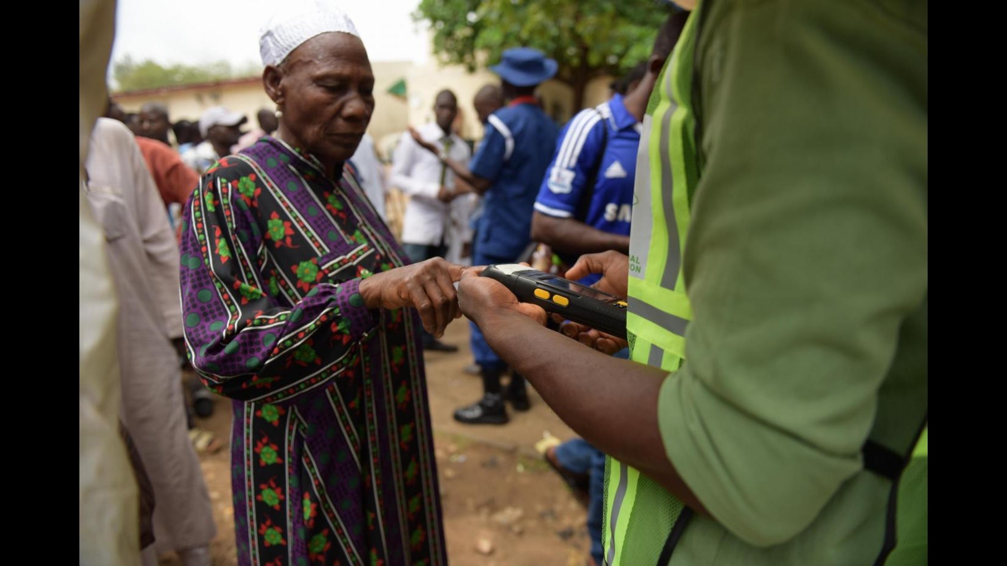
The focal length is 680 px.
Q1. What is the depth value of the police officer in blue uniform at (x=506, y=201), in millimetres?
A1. 3197 millimetres

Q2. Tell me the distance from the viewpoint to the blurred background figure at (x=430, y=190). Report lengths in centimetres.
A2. 389.8 centimetres

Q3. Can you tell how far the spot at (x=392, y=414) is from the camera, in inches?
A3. 68.5 inches

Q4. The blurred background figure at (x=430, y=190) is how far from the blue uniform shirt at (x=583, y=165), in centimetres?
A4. 176.1 centimetres

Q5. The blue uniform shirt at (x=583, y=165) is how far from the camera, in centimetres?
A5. 228.2 centimetres

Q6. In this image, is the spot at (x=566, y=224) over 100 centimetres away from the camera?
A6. Yes

